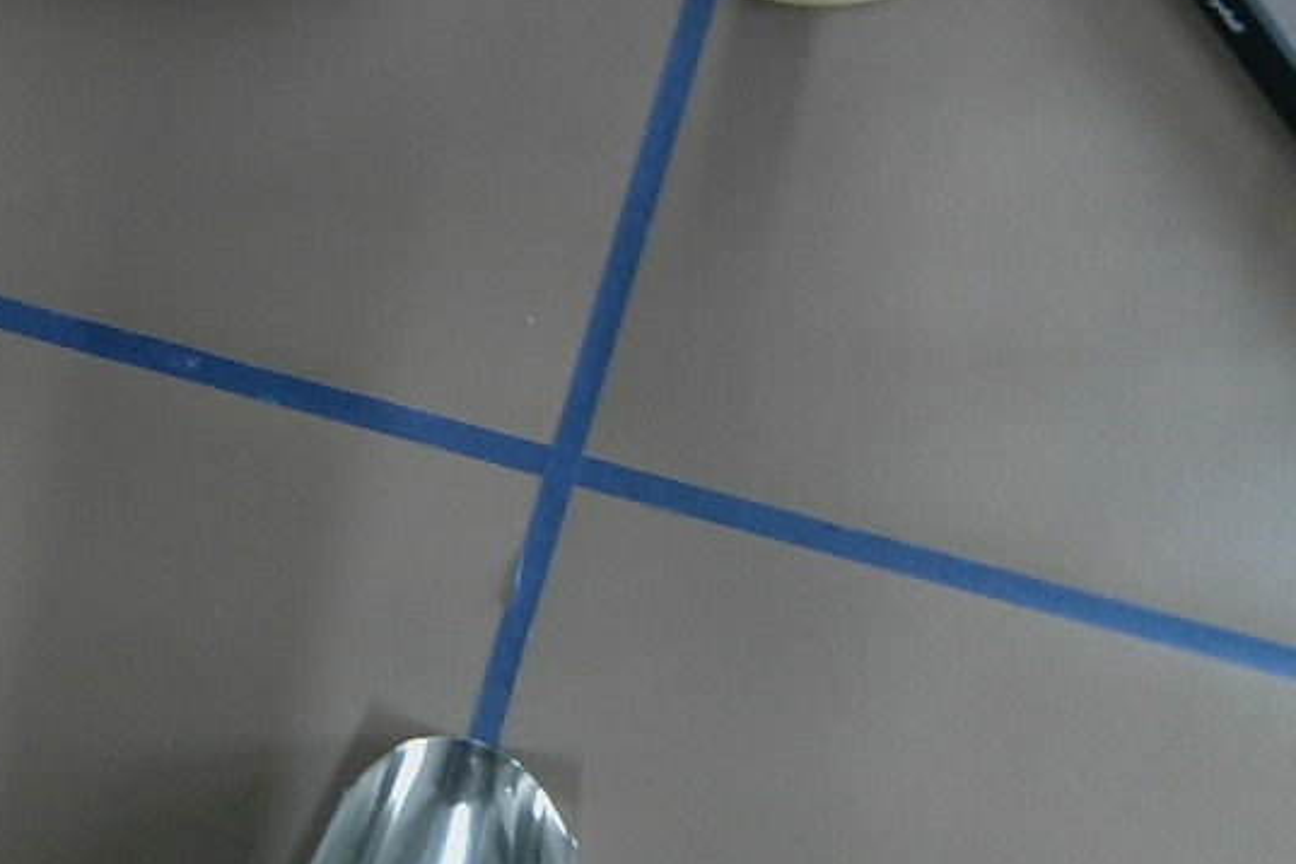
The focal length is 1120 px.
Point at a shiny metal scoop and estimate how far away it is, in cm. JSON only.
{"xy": [445, 836], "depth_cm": 33.1}
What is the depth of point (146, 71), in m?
0.340
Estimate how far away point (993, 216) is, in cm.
35.4
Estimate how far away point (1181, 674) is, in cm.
35.7
